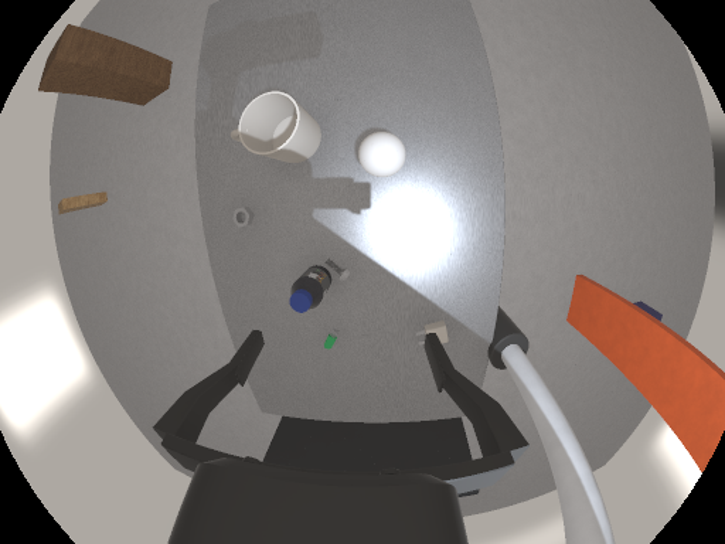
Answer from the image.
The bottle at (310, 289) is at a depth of 13.3 inches.
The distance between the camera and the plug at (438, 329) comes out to 15.8 inches.
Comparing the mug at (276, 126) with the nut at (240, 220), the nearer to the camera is the mug.
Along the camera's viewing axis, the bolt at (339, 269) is 15.5 inches out.
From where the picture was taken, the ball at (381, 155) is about 11.3 inches away.
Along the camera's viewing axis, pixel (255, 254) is 16.4 inches out.
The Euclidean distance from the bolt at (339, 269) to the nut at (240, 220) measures 7.8 inches.
